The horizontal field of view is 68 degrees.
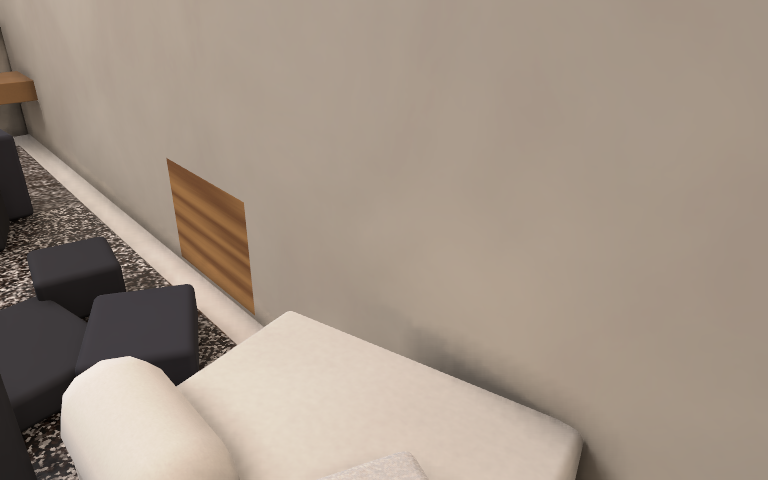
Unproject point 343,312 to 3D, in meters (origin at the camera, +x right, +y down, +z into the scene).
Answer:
(-0.054, 0.097, 0.762)

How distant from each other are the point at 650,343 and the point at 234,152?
643mm

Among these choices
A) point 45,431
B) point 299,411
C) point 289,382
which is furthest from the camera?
point 45,431

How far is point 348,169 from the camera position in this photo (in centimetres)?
66.3

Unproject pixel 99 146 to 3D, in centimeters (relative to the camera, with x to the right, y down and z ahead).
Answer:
(-69.2, -22.8, 139.4)

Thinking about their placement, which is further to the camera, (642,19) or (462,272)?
(462,272)

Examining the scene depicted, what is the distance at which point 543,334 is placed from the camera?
51.5cm

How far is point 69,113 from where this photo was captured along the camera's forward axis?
1.515 metres

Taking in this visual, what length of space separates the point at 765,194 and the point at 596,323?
16.4 centimetres

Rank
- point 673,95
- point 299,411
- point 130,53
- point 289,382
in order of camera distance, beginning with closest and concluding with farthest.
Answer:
point 673,95
point 299,411
point 289,382
point 130,53

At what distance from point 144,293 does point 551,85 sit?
65.5 centimetres

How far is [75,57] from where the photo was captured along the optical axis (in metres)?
1.333

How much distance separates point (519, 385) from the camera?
1.824ft

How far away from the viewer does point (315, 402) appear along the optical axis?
54.5 cm

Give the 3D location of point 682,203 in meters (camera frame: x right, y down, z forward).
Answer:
(0.203, -0.025, 0.390)

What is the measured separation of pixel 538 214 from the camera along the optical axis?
482mm

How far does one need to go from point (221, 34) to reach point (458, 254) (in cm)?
48.0

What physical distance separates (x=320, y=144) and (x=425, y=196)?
0.178 m

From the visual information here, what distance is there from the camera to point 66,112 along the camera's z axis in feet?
5.036

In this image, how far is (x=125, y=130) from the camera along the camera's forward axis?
1.215 m

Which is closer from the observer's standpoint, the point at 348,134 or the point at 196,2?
the point at 348,134

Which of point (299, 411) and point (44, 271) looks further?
point (44, 271)

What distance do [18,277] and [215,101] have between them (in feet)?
1.618
